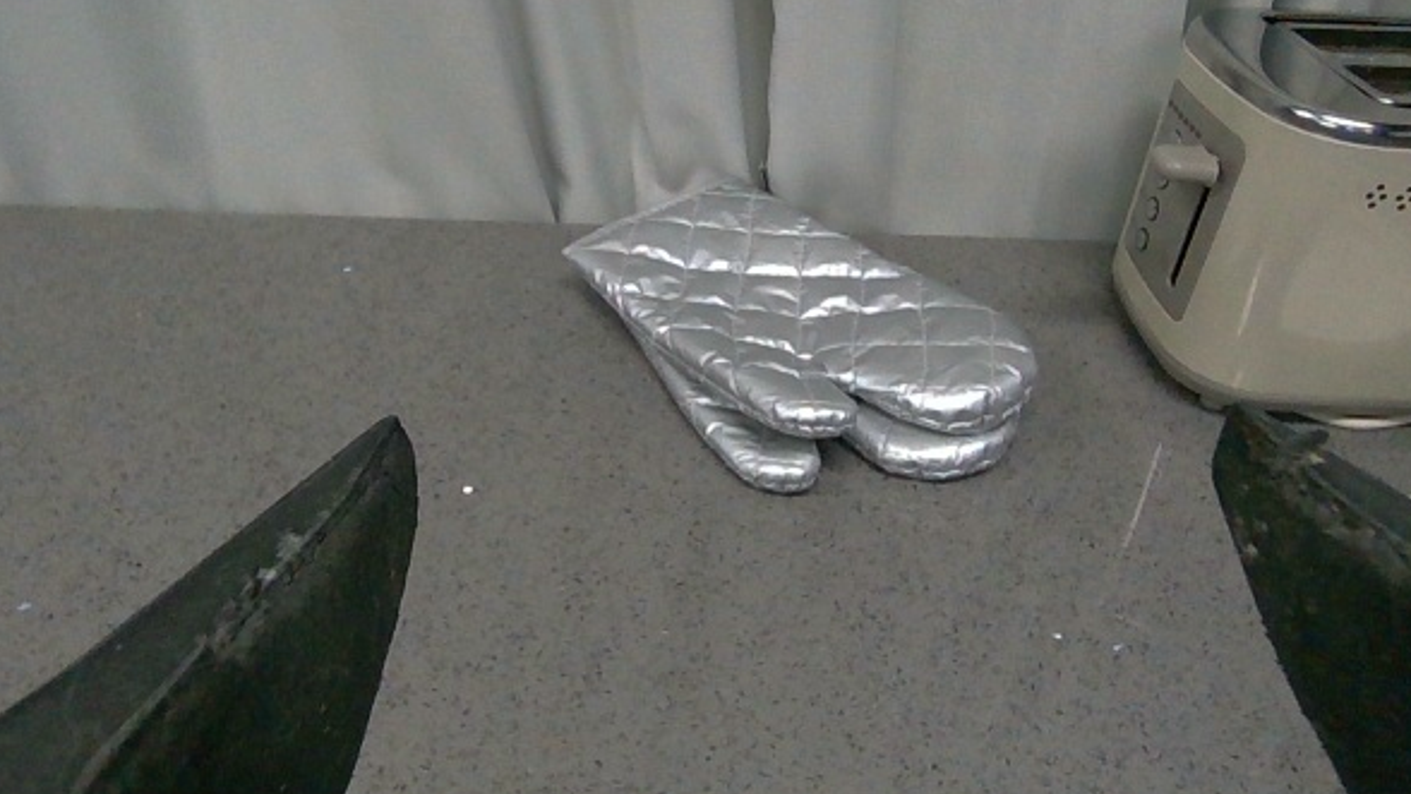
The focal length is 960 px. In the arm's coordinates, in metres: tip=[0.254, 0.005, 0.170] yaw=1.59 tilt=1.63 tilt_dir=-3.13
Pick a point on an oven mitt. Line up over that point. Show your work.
Oven mitt: at (812, 349)
Where the gripper would land: below the image
Error right in the image ≈ 0.053 m
Error up in the image ≈ 0.368 m
Image right, in the arm's axes = (cos(yaw), sin(yaw)) = (cos(1.59), sin(1.59)) = (-0.019, 1.000)
Image up, in the arm's axes = (-sin(yaw), cos(yaw)) = (-1.000, -0.019)
Move = error right × image right + error up × image up = 0.053 × (-0.019, 1.000) + 0.368 × (-1.000, -0.019) = (-0.369, 0.046) m
Goal = tip + move = (0.254, 0.005) + (-0.369, 0.046) = (-0.115, 0.051) m
Distance to move = √((-0.369)² + 0.046²) = 0.372 m
Lined up already (within 0.02 m)? 0.372 ≥ 0.02, so no
